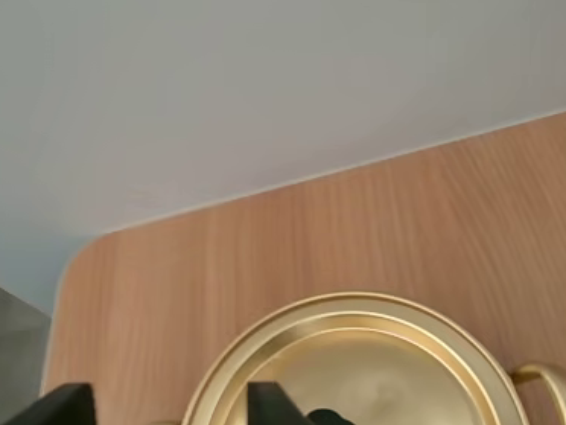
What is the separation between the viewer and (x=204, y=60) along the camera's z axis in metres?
0.363

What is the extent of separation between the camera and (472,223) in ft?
1.311

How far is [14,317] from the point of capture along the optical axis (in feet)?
4.884

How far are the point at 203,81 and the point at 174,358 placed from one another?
0.637ft

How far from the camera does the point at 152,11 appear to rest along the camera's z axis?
33.1 centimetres

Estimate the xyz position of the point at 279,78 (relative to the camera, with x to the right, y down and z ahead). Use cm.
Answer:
(-0.3, -8.4, 38.0)

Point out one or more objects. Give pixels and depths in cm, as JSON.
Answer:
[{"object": "lidded pot", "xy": [414, 404], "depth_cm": 28.9}]

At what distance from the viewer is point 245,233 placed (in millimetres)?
459

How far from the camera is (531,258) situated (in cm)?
37.2

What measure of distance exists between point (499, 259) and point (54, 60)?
299 mm

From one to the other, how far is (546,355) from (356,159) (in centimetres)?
19.0

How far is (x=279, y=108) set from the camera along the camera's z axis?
1.325 feet

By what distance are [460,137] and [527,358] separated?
168mm

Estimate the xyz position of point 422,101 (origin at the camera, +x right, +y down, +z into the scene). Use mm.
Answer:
(91, -73, 407)

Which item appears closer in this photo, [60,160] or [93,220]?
[60,160]

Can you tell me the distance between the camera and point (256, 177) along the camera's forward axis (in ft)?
1.518

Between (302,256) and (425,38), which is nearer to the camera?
(425,38)

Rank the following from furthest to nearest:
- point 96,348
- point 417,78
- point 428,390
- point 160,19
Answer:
point 96,348, point 417,78, point 160,19, point 428,390
